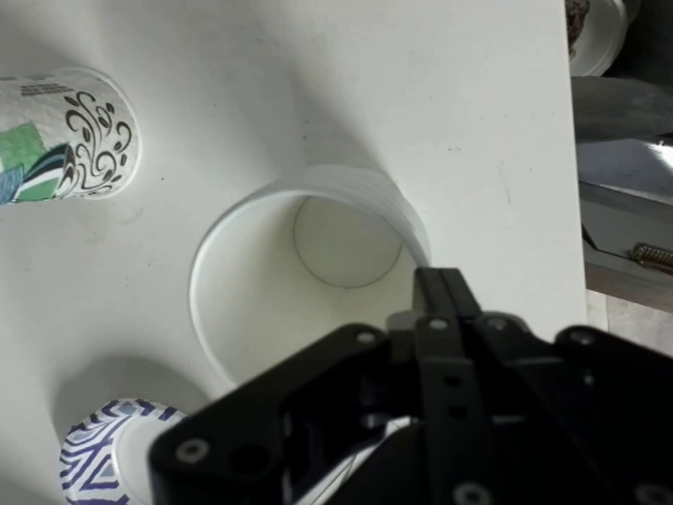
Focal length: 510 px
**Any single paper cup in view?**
Yes.

